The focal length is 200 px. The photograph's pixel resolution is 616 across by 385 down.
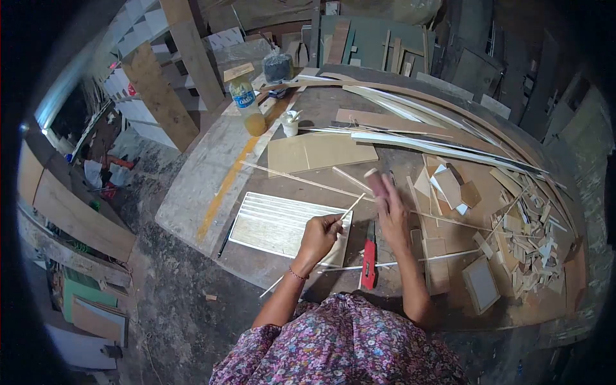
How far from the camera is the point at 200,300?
4.250 feet

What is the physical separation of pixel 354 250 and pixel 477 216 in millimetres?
473

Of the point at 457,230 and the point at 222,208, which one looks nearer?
the point at 457,230

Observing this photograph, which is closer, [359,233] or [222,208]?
[359,233]

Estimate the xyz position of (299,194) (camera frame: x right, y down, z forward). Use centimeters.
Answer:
(-6.1, -1.5, 60.3)

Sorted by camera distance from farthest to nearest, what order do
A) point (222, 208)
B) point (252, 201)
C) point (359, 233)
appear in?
point (222, 208) → point (252, 201) → point (359, 233)

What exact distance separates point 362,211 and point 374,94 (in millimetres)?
582

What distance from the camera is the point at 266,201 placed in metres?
0.599

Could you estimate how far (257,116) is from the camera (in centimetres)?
79.8

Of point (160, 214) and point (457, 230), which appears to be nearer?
point (457, 230)

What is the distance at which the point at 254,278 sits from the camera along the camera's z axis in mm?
496

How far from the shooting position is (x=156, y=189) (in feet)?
6.292

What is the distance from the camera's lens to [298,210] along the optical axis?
1.901ft

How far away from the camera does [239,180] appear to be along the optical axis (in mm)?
716

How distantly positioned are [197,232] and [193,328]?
1249mm

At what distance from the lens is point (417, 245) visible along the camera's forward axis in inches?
19.19

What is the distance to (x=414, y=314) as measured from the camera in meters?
0.298

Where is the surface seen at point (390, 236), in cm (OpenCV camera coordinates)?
(12.7, 6.6, 33.1)

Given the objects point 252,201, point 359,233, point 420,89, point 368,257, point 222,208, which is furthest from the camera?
point 420,89

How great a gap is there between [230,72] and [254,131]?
30.6 cm

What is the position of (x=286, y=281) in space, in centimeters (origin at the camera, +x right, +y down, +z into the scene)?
(-5.8, 14.5, 32.4)

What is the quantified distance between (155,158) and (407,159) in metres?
3.235

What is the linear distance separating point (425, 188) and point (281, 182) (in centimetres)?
46.4
